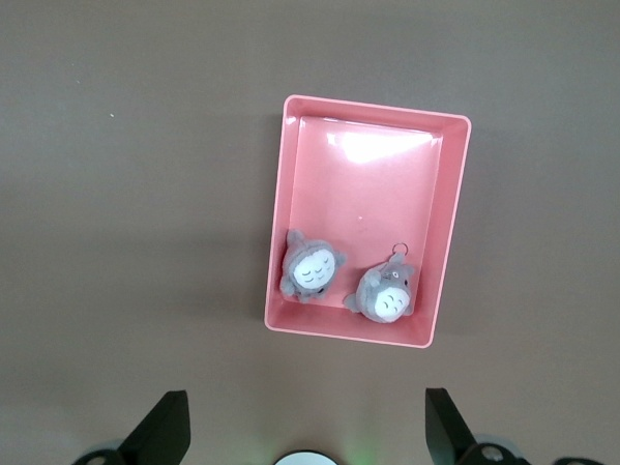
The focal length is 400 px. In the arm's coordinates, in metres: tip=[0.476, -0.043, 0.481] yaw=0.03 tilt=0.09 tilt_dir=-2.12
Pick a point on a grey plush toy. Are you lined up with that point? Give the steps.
Grey plush toy: pixel (312, 263)
Spot straight below the gripper: (338, 229)
Offset right in the picture ≈ -0.038 m
Offset up in the picture ≈ -0.041 m
Picture right, in the arm's axes = (cos(yaw), sin(yaw)) = (cos(0.03), sin(0.03)) = (1.000, 0.030)
Picture up, in the arm's axes = (-sin(yaw), cos(yaw)) = (-0.030, 1.000)
Move = offset right * picture right + offset up * picture up = -0.038 * (1.000, 0.030) + (-0.041) * (-0.030, 1.000) = (-0.037, -0.042) m
Target = tip + move = (0.476, -0.043) + (-0.037, -0.042) = (0.439, -0.085) m
Length of the move = sqrt((-0.037)^2 + (-0.042)^2) = 0.056 m
Lined up (within 0.02 m)? 0.056 >= 0.02, so no
